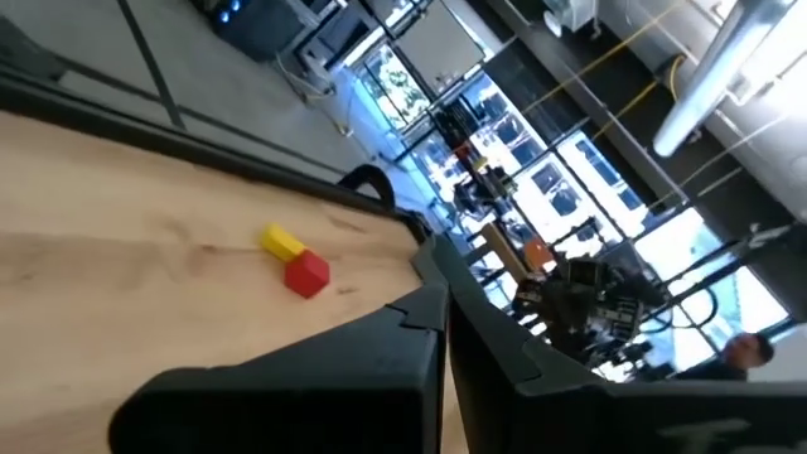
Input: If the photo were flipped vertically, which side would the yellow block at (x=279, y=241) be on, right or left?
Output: Left
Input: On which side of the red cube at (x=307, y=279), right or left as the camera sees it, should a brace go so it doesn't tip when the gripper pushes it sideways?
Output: Left
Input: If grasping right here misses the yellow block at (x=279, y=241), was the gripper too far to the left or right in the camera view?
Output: Right
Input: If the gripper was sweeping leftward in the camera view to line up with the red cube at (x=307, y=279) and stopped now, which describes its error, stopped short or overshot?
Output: Stopped short
